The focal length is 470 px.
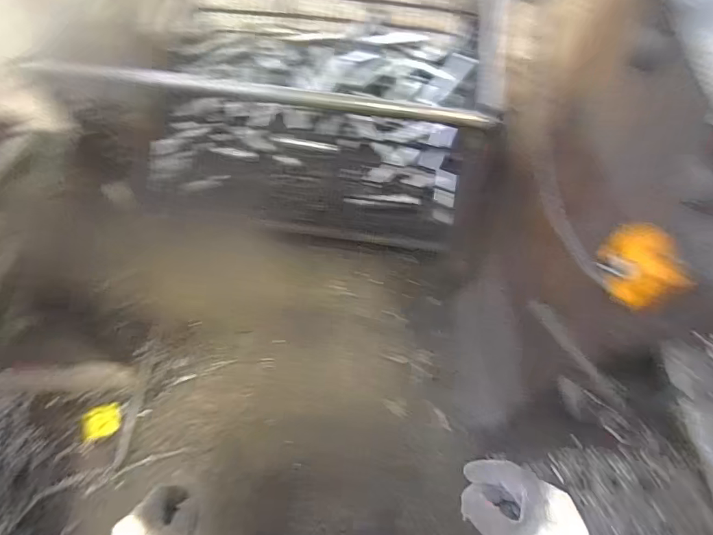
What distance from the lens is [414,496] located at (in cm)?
128.9

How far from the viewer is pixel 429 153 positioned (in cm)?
147.7

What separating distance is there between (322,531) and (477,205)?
0.993 meters

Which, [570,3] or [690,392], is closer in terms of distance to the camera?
[690,392]

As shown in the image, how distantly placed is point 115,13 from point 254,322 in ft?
3.130

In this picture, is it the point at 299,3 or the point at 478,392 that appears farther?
the point at 299,3

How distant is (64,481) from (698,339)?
4.890ft

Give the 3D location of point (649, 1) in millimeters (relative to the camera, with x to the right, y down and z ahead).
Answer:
(402, -364, 648)

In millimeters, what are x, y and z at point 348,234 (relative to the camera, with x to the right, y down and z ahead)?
(-26, -106, 1540)

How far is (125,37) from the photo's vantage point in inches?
53.63

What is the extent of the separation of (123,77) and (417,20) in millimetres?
914

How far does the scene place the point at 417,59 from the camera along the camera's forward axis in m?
1.524

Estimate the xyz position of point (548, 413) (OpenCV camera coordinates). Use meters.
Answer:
(0.524, 0.399, 1.289)

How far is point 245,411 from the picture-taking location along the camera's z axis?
1.403 m

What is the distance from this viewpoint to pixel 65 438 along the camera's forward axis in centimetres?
132.3

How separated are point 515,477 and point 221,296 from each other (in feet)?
3.825

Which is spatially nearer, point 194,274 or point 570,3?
point 570,3

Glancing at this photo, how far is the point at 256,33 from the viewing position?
1.639m

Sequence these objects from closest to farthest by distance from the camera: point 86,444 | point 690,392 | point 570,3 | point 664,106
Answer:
point 664,106 < point 690,392 < point 570,3 < point 86,444

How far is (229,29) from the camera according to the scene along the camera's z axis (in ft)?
5.307

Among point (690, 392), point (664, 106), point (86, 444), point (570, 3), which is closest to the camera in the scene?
point (664, 106)

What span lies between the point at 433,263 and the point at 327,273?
334 mm

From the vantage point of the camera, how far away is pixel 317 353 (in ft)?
4.706
